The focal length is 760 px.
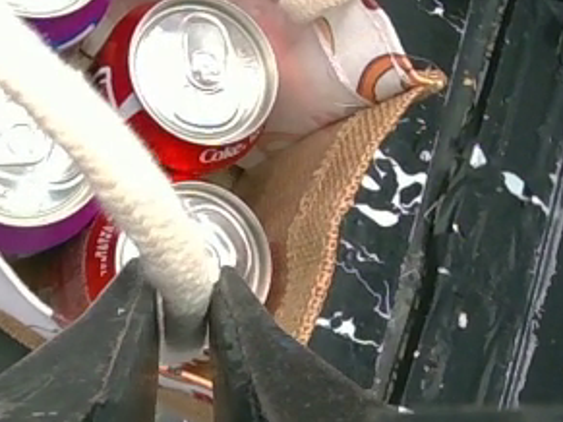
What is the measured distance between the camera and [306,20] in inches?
10.44

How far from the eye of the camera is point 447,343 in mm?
428

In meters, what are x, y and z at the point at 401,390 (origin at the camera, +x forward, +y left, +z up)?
(0.412, -0.062, -0.094)

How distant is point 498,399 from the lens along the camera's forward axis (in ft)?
1.428

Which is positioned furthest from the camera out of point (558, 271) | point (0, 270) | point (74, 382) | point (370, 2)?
point (558, 271)

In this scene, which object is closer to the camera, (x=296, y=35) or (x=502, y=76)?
(x=296, y=35)

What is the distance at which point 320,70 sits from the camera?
273 millimetres

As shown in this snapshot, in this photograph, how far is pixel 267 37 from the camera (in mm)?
285

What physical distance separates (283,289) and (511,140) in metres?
0.268

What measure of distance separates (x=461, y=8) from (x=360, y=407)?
16.50 inches

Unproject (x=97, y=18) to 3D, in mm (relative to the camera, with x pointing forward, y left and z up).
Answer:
(250, 62, 65)

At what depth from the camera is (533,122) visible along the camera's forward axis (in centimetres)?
47.7

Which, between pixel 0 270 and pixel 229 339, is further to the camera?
pixel 0 270

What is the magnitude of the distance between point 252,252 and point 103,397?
172 mm

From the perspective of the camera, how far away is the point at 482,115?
463 mm

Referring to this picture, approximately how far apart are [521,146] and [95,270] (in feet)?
1.014

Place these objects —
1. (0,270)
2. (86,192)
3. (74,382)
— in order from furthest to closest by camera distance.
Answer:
(86,192) > (0,270) > (74,382)

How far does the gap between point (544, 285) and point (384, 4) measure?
7.35 inches

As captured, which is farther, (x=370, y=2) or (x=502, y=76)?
(x=502, y=76)

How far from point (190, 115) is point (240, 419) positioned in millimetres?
176

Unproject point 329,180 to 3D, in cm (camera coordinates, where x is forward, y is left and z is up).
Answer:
(25.0, -1.5, 1.0)

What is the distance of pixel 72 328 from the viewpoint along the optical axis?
0.106 meters

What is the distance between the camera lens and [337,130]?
0.901 feet
